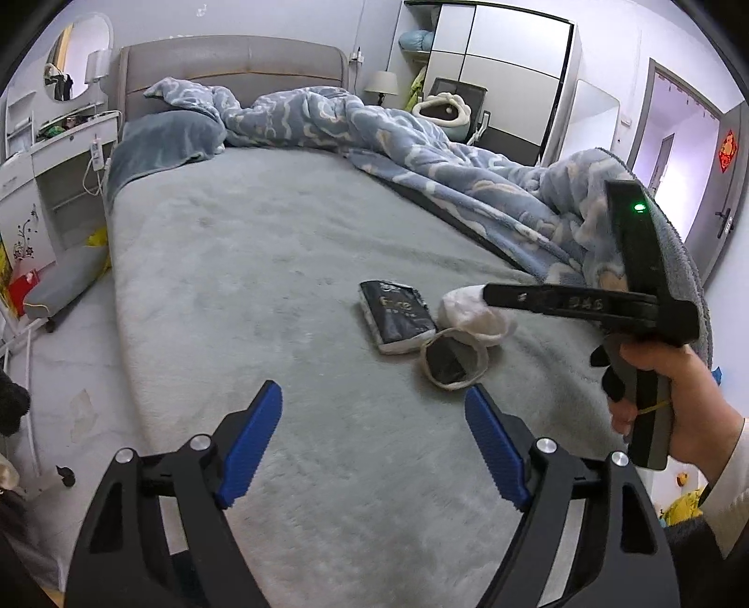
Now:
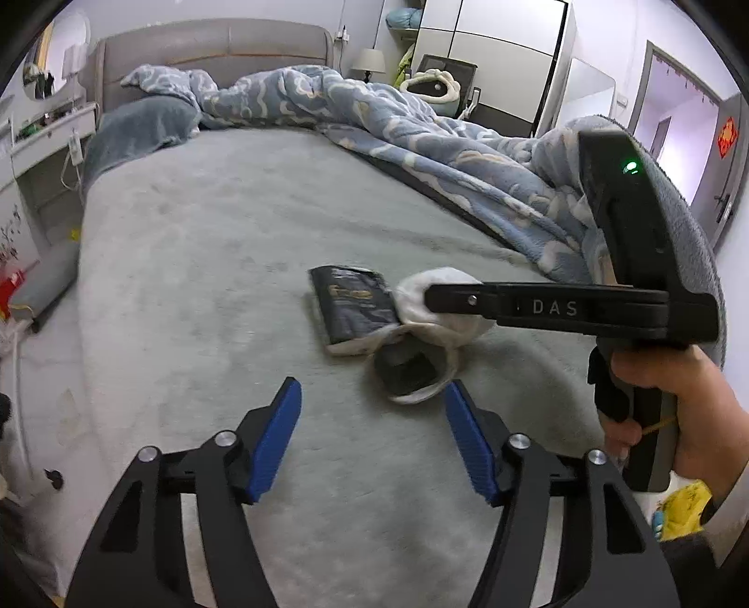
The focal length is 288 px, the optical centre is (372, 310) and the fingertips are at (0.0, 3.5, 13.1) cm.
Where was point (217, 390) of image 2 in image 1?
[286, 381]
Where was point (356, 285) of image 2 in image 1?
[400, 297]
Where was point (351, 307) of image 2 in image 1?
[399, 315]
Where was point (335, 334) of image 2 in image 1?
[387, 335]
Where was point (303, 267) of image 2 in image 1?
[350, 282]
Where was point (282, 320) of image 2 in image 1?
[337, 324]
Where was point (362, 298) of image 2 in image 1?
[405, 308]
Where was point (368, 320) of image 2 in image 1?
[412, 325]
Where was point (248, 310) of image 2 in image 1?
[305, 315]
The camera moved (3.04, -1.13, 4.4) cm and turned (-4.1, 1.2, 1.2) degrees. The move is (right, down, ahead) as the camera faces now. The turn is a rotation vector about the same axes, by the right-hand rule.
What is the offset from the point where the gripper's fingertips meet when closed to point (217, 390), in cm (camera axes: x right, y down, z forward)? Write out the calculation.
Match in image 1: (286, 381)
Lens distortion: too large to triangulate
Depth by eye ≈ 15.4 cm
Right of the camera ≈ -9.5 cm
Down from the camera ≈ 5.0 cm
From the fingertips = (right, down, depth) - fingertips = (-9.5, 5.0, 15.4) - (0.0, 3.5, 13.1) = (-9.5, 1.5, 2.3) cm
If I closed now, would that point be between the fingertips? no
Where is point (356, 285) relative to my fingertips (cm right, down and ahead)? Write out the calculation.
Match in image 1: (400, 297)
Lens distortion: small
With the camera's turn undone = (400, 297) rotated by (4.1, -1.2, -1.2) degrees = (394, 276)
Parallax in x = 394 - 356 = 38 px
Pixels from centre = 394 - 372 = 22 px
Depth = (focal length × move right - pixels from centre × move ahead) / parallax = (288 × 3.04 - 22 × 4.4) / 38 = (875.52 - 96.8) / 38 = 778.72 / 38 = 20.5 cm
Right of the camera = (x - centre x) × depth / focal length = (356 - 372) × 20.5 / 288 = -1.1 cm
Down from the camera = (y - centre y) × depth / focal length = (285 - 310) × 20.5 / 288 = -1.8 cm
From the fingertips = (right, down, depth) - fingertips = (-1.1, -1.8, 20.5) - (0.0, 3.5, 13.1) = (-1.1, -5.3, 7.4) cm
If I closed now, would that point be between the fingertips? no
